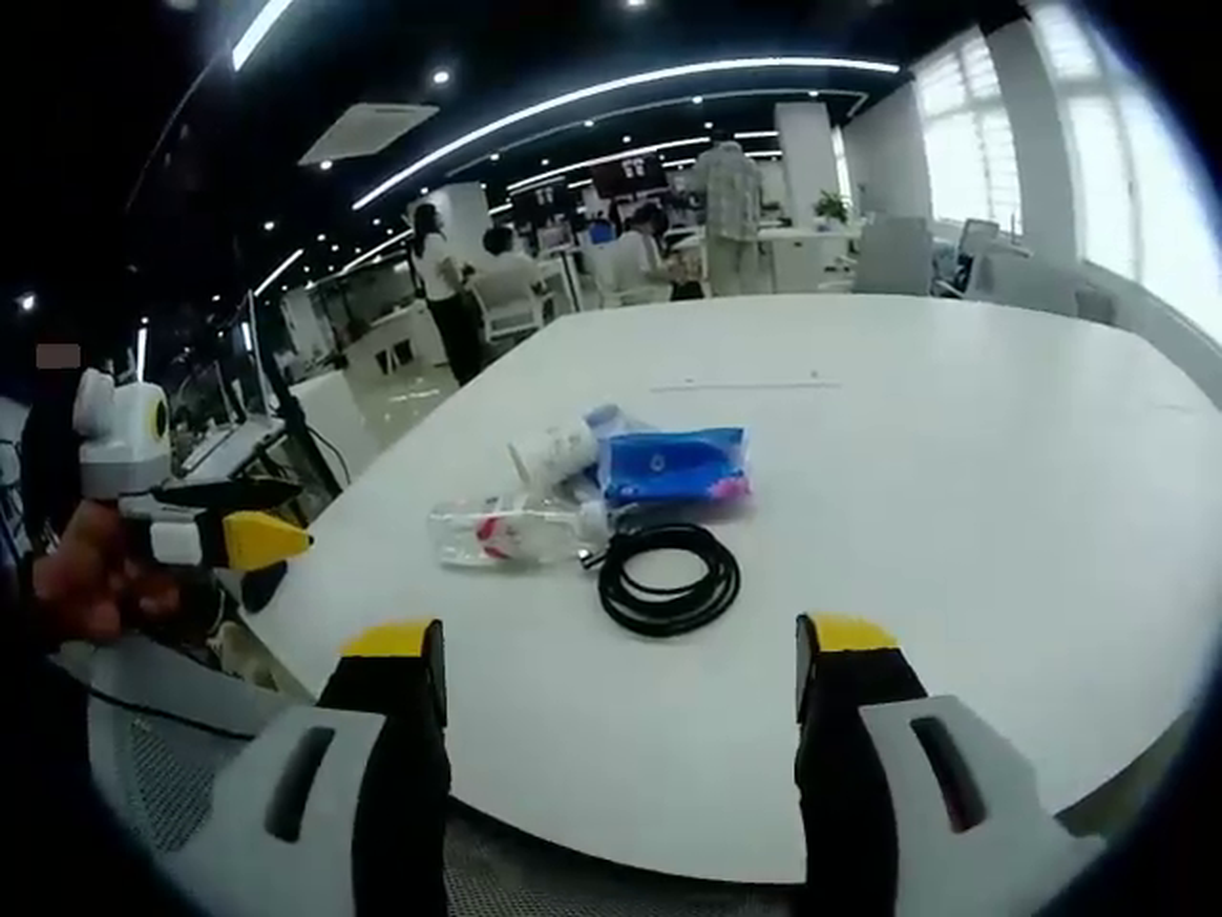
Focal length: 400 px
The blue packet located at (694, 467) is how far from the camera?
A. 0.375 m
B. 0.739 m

A

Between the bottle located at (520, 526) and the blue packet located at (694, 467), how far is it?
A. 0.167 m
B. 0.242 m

A

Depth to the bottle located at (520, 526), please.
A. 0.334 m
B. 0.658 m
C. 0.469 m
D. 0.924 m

A

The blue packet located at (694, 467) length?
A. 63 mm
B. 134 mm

B

